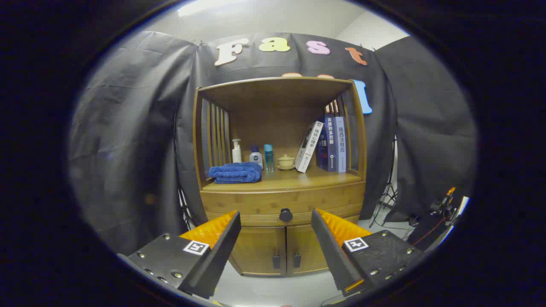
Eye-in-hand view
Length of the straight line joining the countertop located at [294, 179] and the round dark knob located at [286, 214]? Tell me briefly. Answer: About 0.166 m, straight-line.
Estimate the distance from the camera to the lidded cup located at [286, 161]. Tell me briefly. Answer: 0.642 m.
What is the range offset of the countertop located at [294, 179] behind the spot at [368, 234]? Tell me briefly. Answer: by 0.424 m
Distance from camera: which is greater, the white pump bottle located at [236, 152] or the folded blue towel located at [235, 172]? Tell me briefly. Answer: Looks like the white pump bottle.
